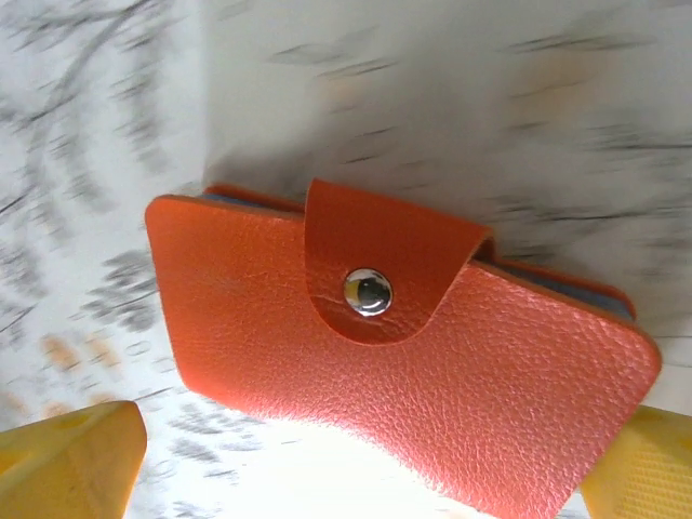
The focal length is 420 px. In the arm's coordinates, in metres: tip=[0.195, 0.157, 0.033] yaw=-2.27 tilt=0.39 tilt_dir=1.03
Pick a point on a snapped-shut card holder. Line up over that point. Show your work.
Snapped-shut card holder: at (433, 368)
Spot straight below the gripper: (354, 420)
Offset right in the picture ~ 0.015 m
Offset up in the picture ~ 0.021 m
Picture right, in the arm's axes = (cos(yaw), sin(yaw)) = (cos(-2.27), sin(-2.27)) = (-0.644, -0.765)
Picture up, in the arm's axes = (-sin(yaw), cos(yaw)) = (0.765, -0.644)
Move = offset right * picture right + offset up * picture up = 0.015 * (-0.644, -0.765) + 0.021 * (0.765, -0.644) = (0.006, -0.025) m
New position = tip + move = (0.195, 0.157) + (0.006, -0.025) = (0.201, 0.132) m
Length of the move = sqrt(0.006**2 + (-0.025)**2) = 0.026 m
Lined up already (within 0.02 m)? 0.026 >= 0.02, so no
